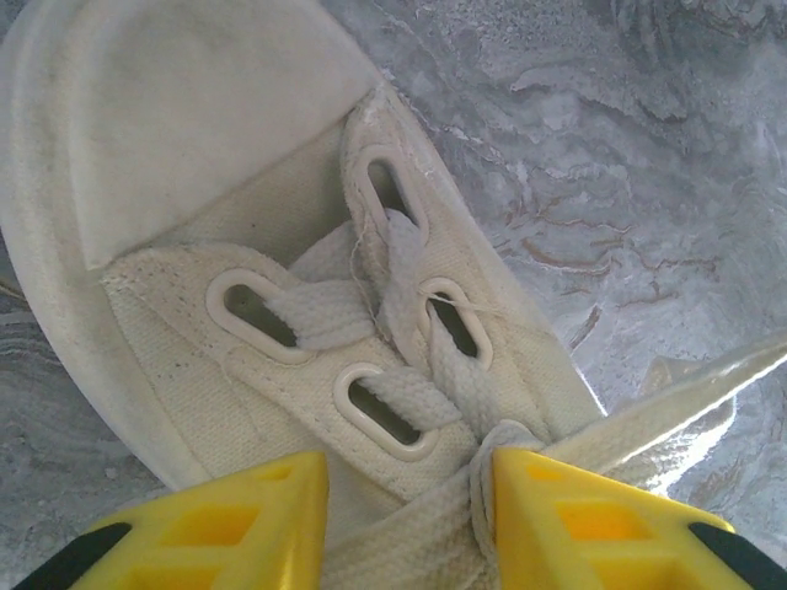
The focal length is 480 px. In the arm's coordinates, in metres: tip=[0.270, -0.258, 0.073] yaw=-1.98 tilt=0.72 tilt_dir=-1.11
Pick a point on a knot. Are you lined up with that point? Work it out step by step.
Knot: pixel (509, 433)
Going straight down, the gripper lands at: (406, 477)
Offset right in the picture ≈ 0.018 m
Offset up in the picture ≈ 0.008 m
Picture right, in the arm's axes = (cos(yaw), sin(yaw)) = (cos(-1.98), sin(-1.98)) = (-0.398, -0.917)
Picture up, in the arm's axes = (-sin(yaw), cos(yaw)) = (0.917, -0.398)
Move = offset right × picture right + offset up × picture up = 0.018 × (-0.398, -0.917) + 0.008 × (0.917, -0.398) = (0.000, -0.020) m
New position = tip + move = (0.270, -0.258) + (0.000, -0.020) = (0.270, -0.278) m
Distance to move = √(0.000² + (-0.020)²) = 0.02000 m
Lined up (within 0.02 m)? 0.02000 ≥ 0.02, so no
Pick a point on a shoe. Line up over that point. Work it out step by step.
Shoe: pixel (261, 275)
Going straight down, the gripper lands at: (406, 477)
Offset right in the picture ≈ -0.027 m
Offset up in the picture ≈ 0.039 m
Picture right, in the arm's axes = (cos(yaw), sin(yaw)) = (cos(-1.98), sin(-1.98)) = (-0.398, -0.917)
Picture up, in the arm's axes = (-sin(yaw), cos(yaw)) = (0.917, -0.398)
Move = offset right × picture right + offset up × picture up = -0.027 × (-0.398, -0.917) + 0.039 × (0.917, -0.398) = (0.047, 0.009) m
New position = tip + move = (0.270, -0.258) + (0.047, 0.009) = (0.317, -0.249) m
Distance to move = √(0.047² + 0.009²) = 0.048 m
Lined up to begin with (within 0.02 m)? 0.048 ≥ 0.02, so no
